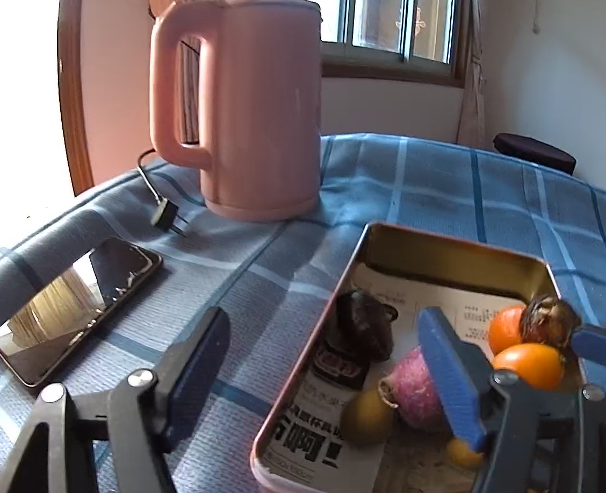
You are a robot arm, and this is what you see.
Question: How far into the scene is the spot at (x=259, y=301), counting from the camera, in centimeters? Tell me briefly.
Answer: Along the camera's viewing axis, the spot at (x=259, y=301) is 22.4 cm out.

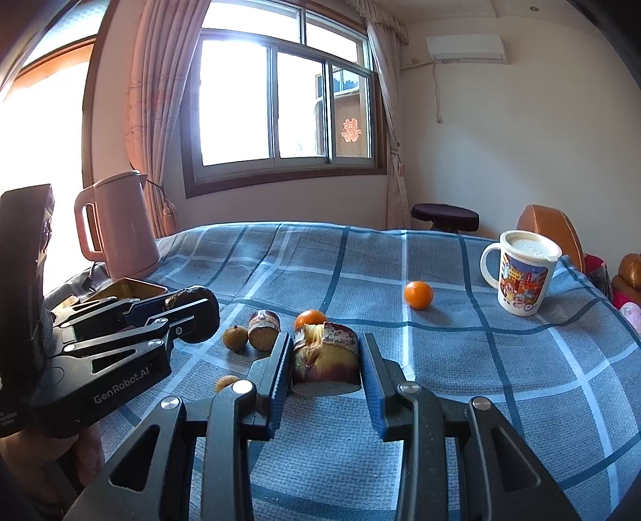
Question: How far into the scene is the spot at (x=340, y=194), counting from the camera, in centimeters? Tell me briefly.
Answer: Along the camera's viewing axis, the spot at (x=340, y=194) is 185.5 cm out.

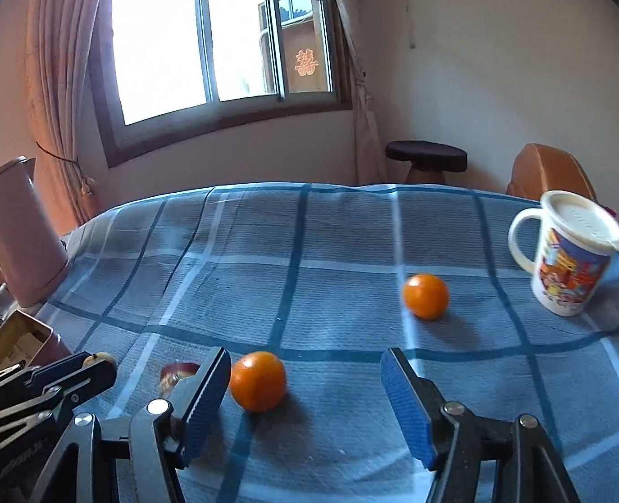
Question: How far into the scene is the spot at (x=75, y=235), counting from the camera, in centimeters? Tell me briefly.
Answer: Along the camera's viewing axis, the spot at (x=75, y=235) is 39.7 cm out.

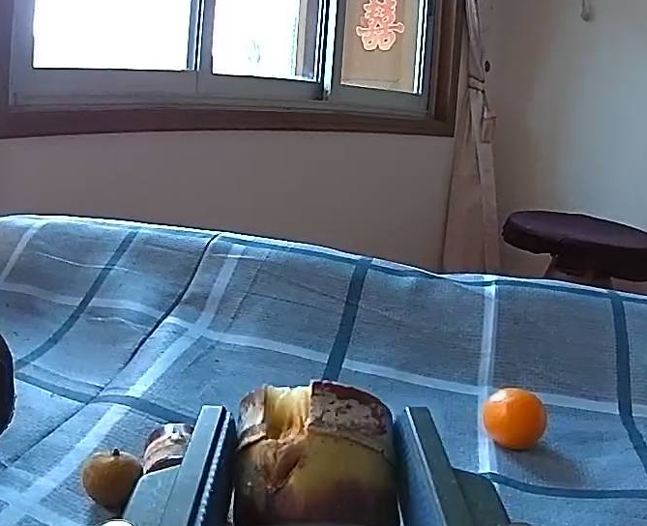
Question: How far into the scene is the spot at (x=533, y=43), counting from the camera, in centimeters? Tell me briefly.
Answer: Along the camera's viewing axis, the spot at (x=533, y=43) is 237.5 cm out.

